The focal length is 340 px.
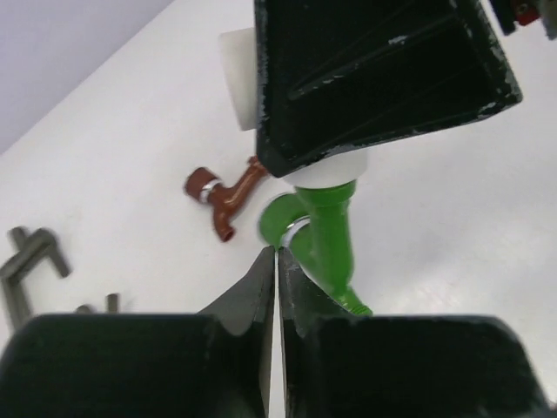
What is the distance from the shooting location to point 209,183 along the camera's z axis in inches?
14.66

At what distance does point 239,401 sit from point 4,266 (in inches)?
20.89

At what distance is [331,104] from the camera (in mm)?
95

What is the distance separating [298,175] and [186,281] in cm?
28.6

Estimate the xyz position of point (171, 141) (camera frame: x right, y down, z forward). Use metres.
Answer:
(-0.144, -0.096, 0.451)

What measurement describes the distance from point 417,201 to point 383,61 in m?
0.27

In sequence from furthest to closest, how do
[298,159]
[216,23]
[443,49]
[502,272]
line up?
[216,23], [502,272], [298,159], [443,49]

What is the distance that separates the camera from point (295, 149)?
112mm

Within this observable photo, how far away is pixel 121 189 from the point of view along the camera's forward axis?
452 millimetres

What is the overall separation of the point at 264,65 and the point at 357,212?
26.3 centimetres

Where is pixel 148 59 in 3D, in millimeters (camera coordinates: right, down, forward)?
(-205, -240, 525)

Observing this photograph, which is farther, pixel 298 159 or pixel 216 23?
pixel 216 23

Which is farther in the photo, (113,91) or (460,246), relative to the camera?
(113,91)

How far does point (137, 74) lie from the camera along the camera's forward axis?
522 mm

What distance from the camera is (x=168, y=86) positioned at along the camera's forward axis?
0.49m

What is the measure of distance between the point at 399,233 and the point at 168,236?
25.8cm

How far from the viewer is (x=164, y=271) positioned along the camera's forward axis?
389mm

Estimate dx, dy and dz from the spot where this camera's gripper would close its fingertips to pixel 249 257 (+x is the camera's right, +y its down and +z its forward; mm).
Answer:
(-31, 28, 211)

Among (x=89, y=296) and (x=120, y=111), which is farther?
(x=120, y=111)

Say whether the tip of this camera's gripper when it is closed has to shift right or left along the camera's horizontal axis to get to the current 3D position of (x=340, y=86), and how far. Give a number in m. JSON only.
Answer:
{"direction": "right", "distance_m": 0.018}

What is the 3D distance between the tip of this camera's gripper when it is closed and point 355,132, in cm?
6.8

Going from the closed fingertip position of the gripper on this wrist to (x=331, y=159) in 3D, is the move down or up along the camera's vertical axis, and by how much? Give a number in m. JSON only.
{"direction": "up", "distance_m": 0.036}

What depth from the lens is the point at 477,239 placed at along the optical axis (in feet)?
0.97

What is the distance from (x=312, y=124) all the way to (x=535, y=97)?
32.8cm

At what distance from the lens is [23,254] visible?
43.9 cm

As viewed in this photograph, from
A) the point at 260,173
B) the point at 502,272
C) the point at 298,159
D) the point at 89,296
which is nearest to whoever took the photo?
the point at 298,159

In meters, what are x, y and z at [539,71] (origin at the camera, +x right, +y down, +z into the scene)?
(0.250, -0.138, 0.326)
